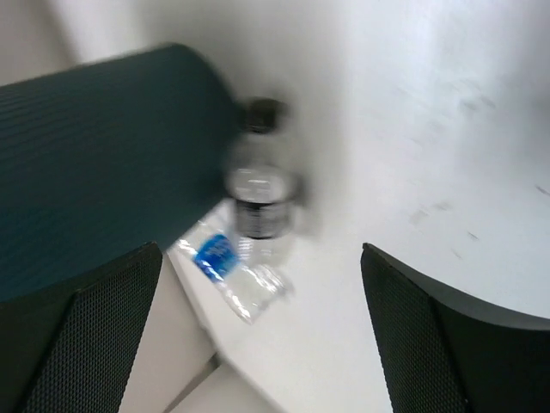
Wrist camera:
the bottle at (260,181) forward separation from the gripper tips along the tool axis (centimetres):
10.2
